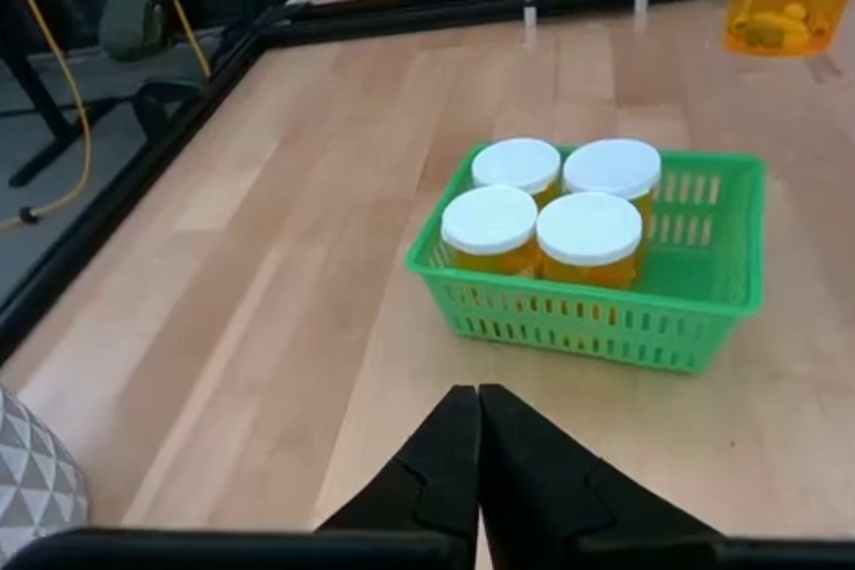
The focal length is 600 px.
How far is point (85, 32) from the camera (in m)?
3.34
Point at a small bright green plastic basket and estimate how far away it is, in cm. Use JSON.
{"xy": [660, 325], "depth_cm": 25.4}
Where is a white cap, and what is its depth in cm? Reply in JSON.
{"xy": [590, 224], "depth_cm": 26.5}
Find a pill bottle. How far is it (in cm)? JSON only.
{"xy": [516, 163], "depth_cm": 30.8}
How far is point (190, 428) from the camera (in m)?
0.31
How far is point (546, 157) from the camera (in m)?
0.31
